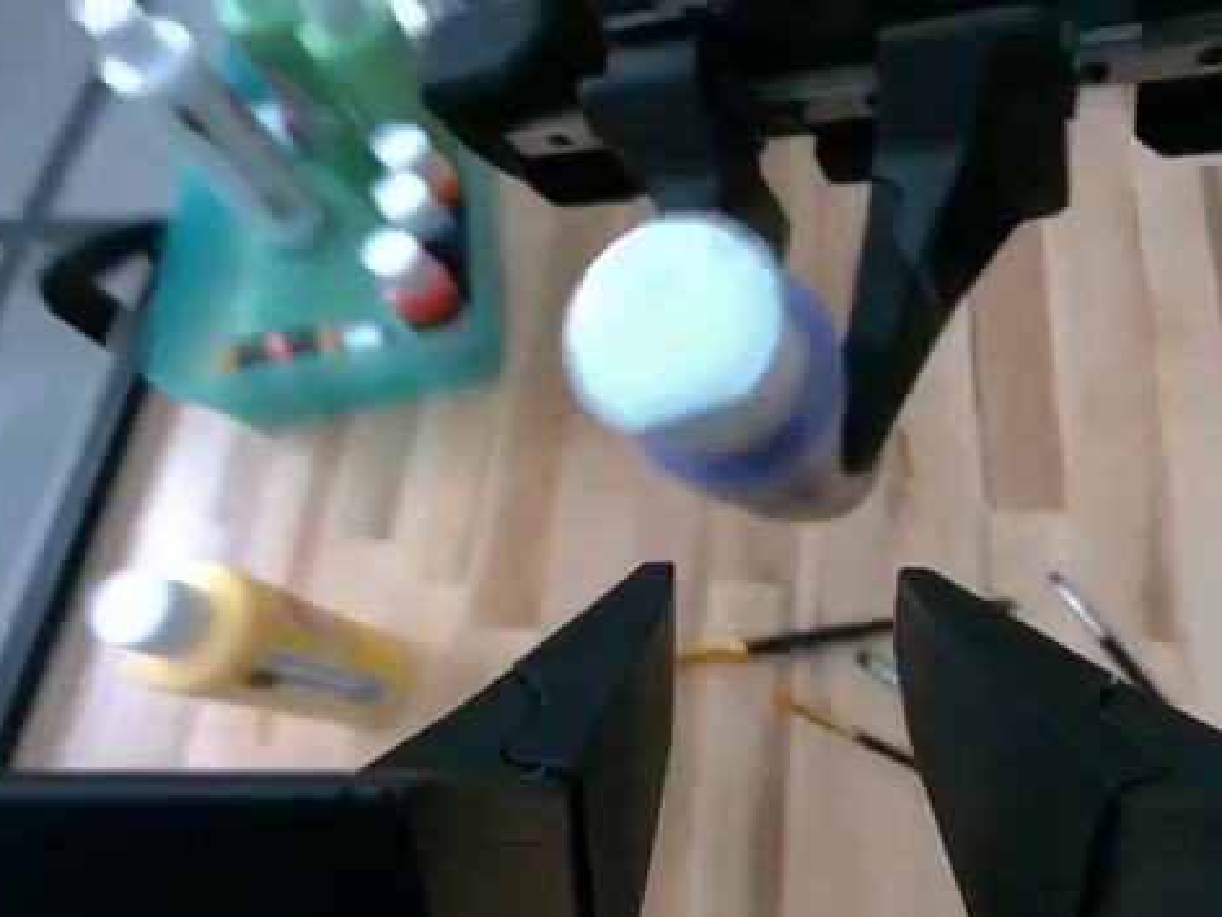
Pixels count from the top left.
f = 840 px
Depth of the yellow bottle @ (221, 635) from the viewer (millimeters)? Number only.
303
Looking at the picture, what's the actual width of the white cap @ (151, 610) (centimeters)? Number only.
2.6
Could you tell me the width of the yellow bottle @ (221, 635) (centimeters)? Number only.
4.6
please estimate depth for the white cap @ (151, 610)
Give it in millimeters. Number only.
283
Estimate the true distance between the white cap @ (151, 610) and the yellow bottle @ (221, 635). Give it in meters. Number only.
0.027
